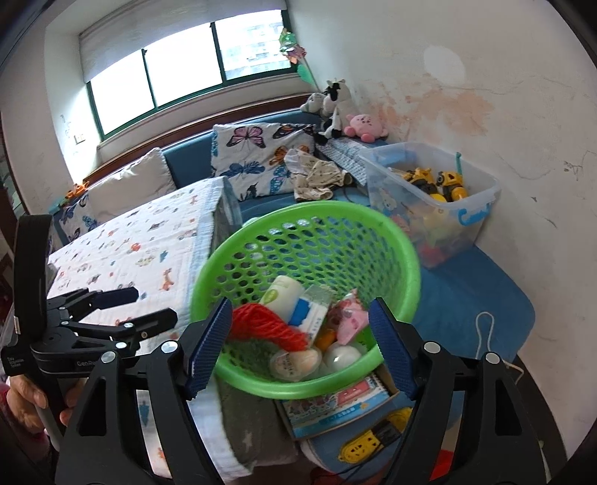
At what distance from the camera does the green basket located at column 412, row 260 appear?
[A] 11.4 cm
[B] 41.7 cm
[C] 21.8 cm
[C] 21.8 cm

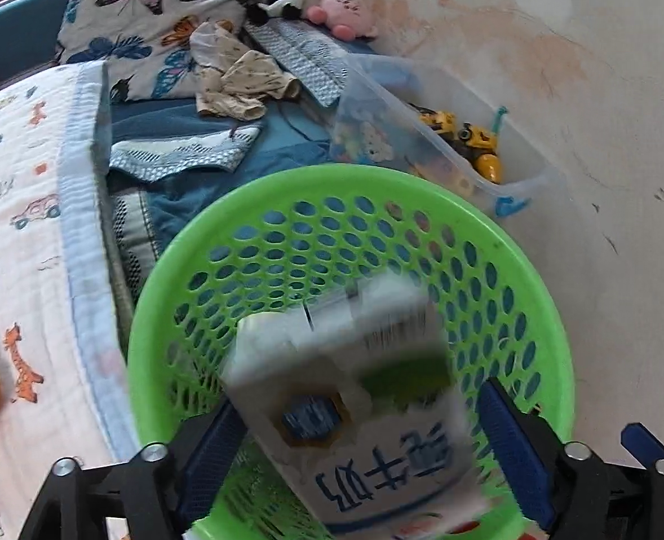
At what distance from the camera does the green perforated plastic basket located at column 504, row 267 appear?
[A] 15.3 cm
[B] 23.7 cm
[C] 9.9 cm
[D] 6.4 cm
[B] 23.7 cm

